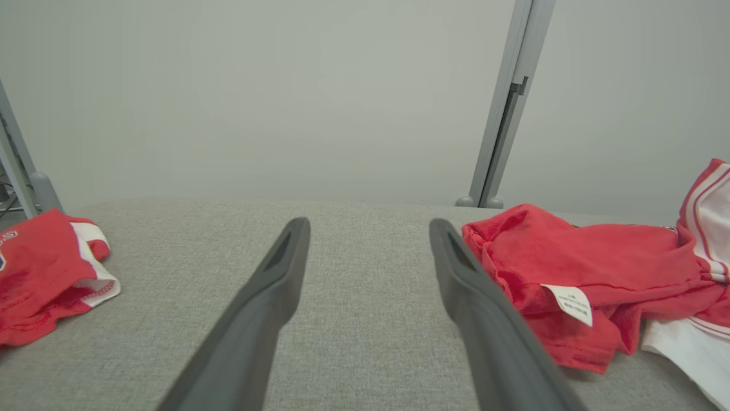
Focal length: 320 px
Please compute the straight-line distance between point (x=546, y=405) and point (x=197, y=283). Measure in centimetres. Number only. 26.7
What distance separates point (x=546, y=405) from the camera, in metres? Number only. 0.052
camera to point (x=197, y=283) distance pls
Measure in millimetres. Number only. 259
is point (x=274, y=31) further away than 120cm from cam no
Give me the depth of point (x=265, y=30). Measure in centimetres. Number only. 57.3
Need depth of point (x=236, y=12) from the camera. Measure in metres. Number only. 0.560
